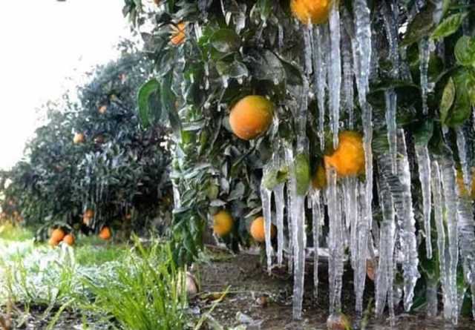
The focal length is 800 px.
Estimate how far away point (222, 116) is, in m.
1.665
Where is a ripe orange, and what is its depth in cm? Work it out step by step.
Location: (347, 155)
Endpoints: (341, 176), (354, 131)
Size in pixels = √((354 - 341)² + (176 - 131)²) = 47 px
Physical size ≈ 7.8 cm
Depth = focal length × physical size / size in pixels = 800 × 7.8 / 47 = 132.8 cm
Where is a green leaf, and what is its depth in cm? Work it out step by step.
Location: (461, 99)
Endpoints: (456, 126), (465, 70)
Size in pixels = √((465 - 456)² + (126 - 70)²) = 57 px
Physical size ≈ 8.3 cm
Depth = focal length × physical size / size in pixels = 800 × 8.3 / 57 = 116.5 cm
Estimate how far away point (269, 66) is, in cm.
136.7
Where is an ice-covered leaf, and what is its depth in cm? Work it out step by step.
Location: (146, 102)
Endpoints: (145, 127), (151, 79)
Size in pixels = √((151 - 145)² + (127 - 79)²) = 48 px
Physical size ≈ 8.6 cm
Depth = focal length × physical size / size in pixels = 800 × 8.6 / 48 = 143.3 cm
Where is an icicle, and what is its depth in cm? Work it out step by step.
Location: (404, 221)
Endpoints: (398, 130), (409, 308)
Size in pixels = √((409 - 398)² + (308 - 130)²) = 178 px
Physical size ≈ 30.7 cm
Depth = focal length × physical size / size in pixels = 800 × 30.7 / 178 = 138.0 cm
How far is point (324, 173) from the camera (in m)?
1.402
